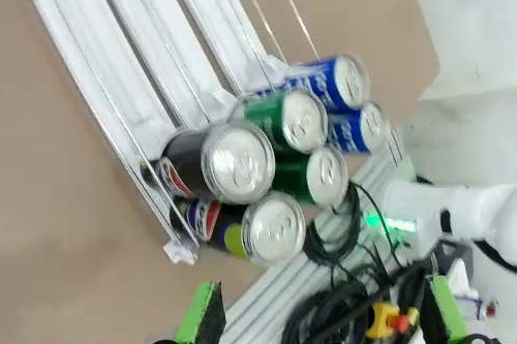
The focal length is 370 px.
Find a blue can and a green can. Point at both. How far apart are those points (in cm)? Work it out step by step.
Blue can: pixel (357, 131), depth ≈ 34.3 cm
Green can: pixel (291, 116), depth ≈ 28.6 cm
Offset in the image plane ≈ 6.7 cm
Depth offset = 34.3 − 28.6 = 5.7 cm
Total distance = √(offset in the image plane² + depth offset²) = √(6.7² + 5.7²) = 8.8 cm
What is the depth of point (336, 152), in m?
0.317
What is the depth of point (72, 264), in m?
0.310
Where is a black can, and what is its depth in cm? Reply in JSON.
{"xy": [223, 162], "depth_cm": 24.5}
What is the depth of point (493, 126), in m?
1.625
